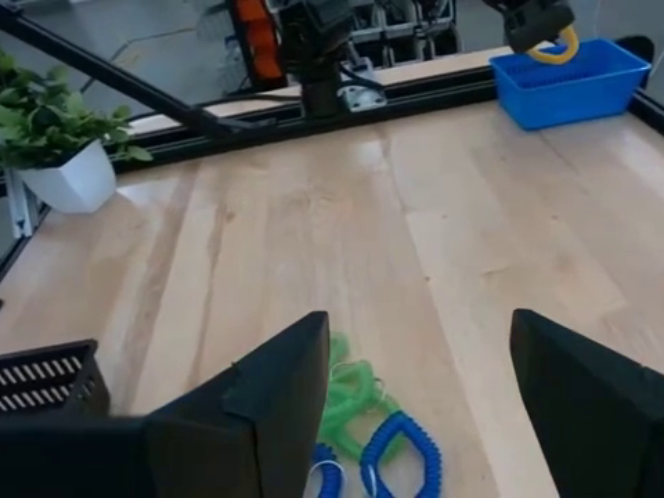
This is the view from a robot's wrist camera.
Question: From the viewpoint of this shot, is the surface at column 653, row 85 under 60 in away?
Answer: nope

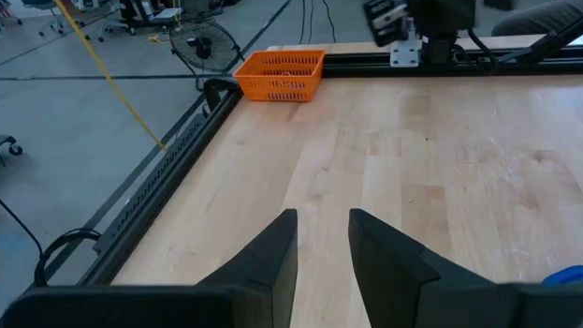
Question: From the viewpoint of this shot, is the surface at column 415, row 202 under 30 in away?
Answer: yep

